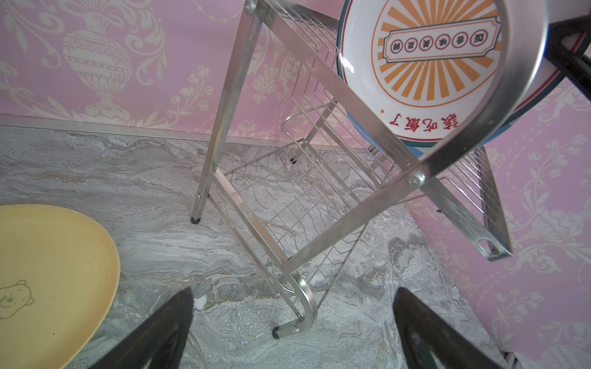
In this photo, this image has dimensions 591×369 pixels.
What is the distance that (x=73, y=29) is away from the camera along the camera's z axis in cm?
29.4

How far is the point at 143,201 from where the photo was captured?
354 millimetres

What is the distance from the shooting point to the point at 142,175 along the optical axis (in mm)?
376

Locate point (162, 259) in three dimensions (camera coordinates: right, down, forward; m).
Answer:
(-0.202, 0.114, 0.321)

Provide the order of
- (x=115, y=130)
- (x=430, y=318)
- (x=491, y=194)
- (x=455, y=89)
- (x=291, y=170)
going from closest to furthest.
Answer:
1. (x=430, y=318)
2. (x=491, y=194)
3. (x=455, y=89)
4. (x=115, y=130)
5. (x=291, y=170)

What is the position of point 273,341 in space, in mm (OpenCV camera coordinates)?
(-32, 241, 331)

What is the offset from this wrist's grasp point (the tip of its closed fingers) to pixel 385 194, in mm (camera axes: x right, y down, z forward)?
(64, -42, 48)

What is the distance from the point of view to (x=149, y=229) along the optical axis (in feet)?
1.10

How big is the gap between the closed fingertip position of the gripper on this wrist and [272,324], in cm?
30.5

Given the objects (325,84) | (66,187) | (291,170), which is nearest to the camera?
(325,84)

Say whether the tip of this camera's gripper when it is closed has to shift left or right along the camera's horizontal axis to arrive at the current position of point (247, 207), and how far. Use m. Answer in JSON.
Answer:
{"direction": "left", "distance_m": 0.059}

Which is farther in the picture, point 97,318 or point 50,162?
point 50,162

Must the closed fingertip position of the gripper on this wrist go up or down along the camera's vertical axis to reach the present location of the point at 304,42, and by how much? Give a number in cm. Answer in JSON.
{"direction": "up", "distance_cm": 14.4}

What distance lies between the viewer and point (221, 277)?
0.35 m

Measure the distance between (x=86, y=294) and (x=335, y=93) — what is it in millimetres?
362

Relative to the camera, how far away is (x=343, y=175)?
69.5 centimetres

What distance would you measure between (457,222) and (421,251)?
645 millimetres

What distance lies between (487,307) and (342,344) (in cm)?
58.3

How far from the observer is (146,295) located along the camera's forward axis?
287 mm

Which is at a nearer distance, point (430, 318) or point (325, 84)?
point (430, 318)

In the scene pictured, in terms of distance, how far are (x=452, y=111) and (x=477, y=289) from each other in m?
0.73

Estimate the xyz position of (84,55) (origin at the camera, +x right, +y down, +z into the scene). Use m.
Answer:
(-0.323, -0.181, 0.320)

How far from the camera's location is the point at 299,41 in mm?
151

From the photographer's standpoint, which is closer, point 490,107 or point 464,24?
point 490,107

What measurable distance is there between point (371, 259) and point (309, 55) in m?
0.52

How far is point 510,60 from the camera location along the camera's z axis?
3.44 inches

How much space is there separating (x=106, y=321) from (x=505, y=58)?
42.2cm
